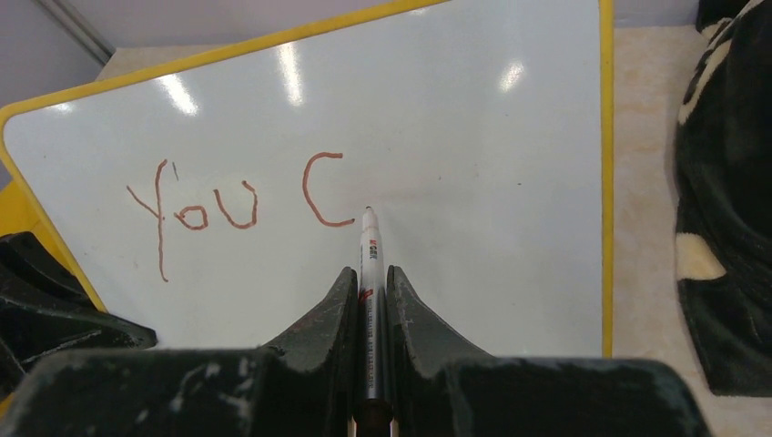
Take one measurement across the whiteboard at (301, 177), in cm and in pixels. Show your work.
Actual span ~ 35.0 cm
Edge pixels: (24, 177), (600, 177)
Apparent span = 600 - 24 = 576 px
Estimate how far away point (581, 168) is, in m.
0.224
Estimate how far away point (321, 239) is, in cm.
24.6
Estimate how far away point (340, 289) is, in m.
0.117
